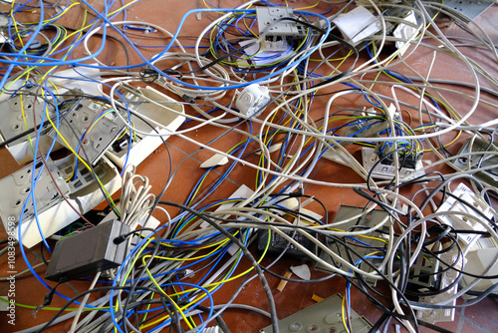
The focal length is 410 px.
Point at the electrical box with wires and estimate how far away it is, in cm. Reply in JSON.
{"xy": [88, 252], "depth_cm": 60.1}
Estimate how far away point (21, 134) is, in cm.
79.6
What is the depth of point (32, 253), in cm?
71.2
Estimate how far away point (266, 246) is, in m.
0.705
